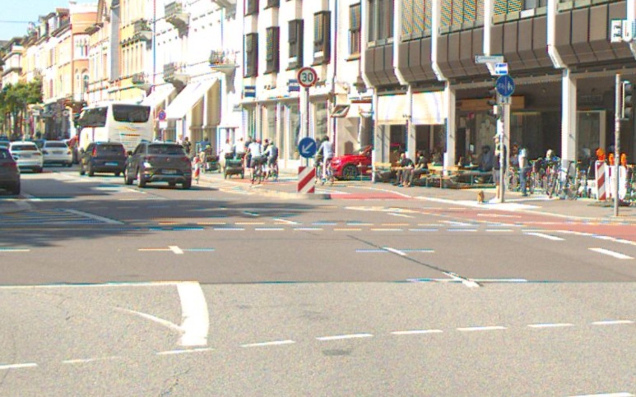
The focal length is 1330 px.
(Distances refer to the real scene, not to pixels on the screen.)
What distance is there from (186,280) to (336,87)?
44.3m

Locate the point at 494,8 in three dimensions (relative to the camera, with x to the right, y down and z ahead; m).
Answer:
(5.77, -5.91, 42.94)

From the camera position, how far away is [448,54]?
46486 mm

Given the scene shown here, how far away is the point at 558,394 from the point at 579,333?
293 centimetres

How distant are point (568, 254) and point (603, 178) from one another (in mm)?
16873

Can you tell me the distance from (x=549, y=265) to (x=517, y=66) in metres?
25.2

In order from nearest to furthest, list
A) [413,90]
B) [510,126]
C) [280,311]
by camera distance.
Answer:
1. [280,311]
2. [510,126]
3. [413,90]

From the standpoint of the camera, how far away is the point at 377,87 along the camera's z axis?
55.3 meters

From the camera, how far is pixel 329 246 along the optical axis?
63.9ft

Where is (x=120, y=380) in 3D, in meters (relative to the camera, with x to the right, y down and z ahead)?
(-1.36, 1.20, 9.51)

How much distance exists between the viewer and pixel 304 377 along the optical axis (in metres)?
9.43

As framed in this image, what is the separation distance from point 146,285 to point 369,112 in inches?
1612

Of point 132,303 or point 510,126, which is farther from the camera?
point 510,126

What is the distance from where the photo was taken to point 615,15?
35.1 meters

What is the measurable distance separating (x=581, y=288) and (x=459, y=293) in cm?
161

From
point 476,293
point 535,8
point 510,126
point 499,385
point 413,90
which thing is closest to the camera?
point 499,385

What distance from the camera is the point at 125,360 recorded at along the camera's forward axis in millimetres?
10329

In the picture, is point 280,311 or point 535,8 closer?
point 280,311

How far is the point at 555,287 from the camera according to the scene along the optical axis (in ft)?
49.6

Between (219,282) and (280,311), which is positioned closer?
(280,311)

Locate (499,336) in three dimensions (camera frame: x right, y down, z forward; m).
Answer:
(1.54, 1.12, 11.25)

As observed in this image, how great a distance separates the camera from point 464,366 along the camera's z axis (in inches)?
382

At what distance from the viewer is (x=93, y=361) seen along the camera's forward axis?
10.2 meters
